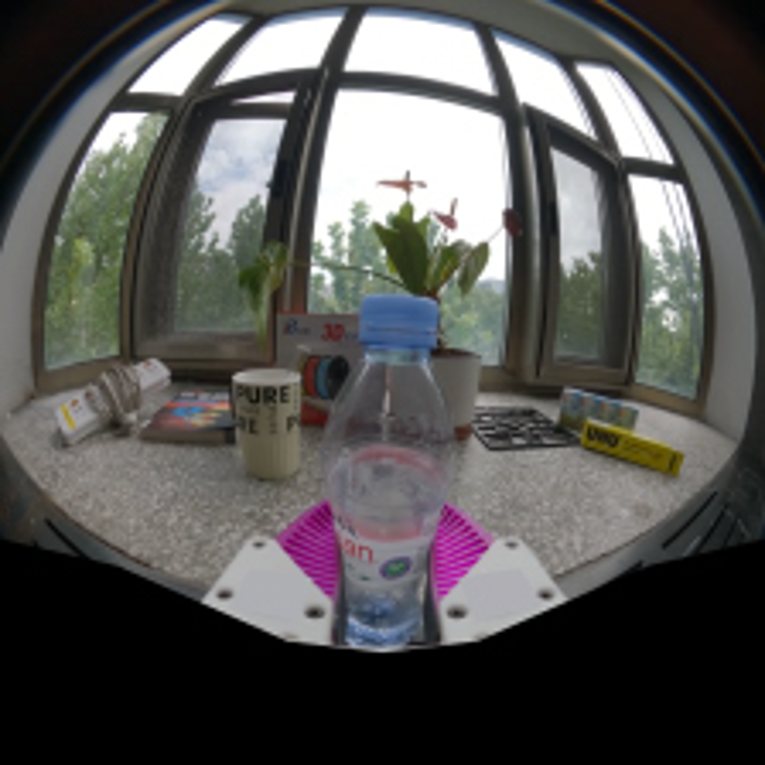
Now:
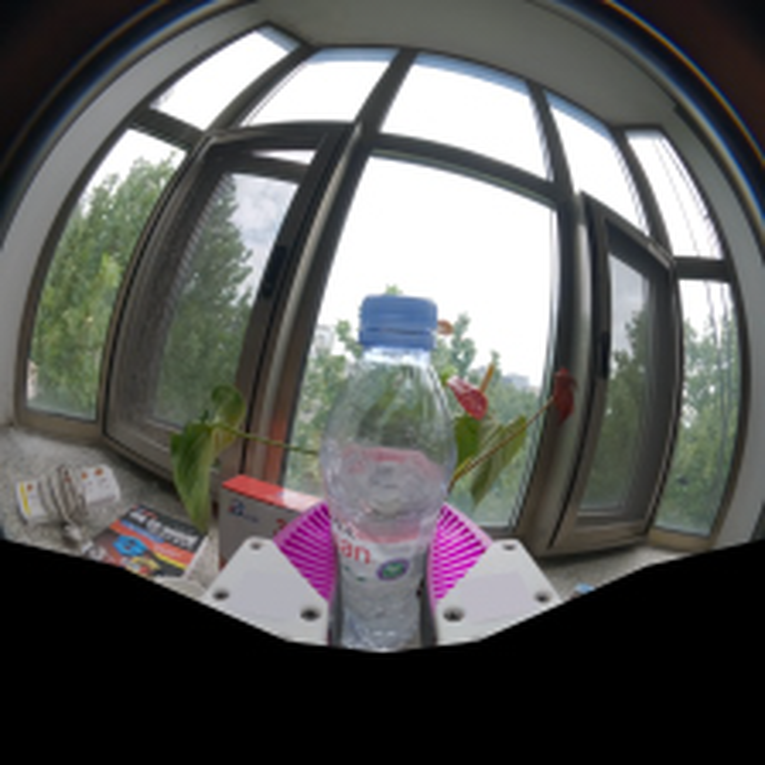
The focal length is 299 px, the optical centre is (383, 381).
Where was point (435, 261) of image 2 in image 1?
[404, 160]
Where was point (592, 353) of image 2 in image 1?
[542, 219]
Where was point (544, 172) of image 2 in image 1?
[490, 88]
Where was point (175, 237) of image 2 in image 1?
[177, 179]
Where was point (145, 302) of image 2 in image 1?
[157, 236]
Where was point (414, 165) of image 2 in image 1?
[378, 94]
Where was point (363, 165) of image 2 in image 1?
[333, 98]
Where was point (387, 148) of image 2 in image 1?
[352, 82]
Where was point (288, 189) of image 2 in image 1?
[277, 124]
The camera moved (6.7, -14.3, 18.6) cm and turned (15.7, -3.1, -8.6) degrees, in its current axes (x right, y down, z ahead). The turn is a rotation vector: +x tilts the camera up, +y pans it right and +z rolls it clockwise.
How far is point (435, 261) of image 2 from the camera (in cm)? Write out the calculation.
Match in image 1: (404, 160)
Lens distortion: too large to triangulate
Estimated depth ≈ 73.3 cm
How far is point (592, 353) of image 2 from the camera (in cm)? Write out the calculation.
Match in image 1: (542, 219)
Lens distortion: too large to triangulate
Estimated depth ≈ 62.0 cm
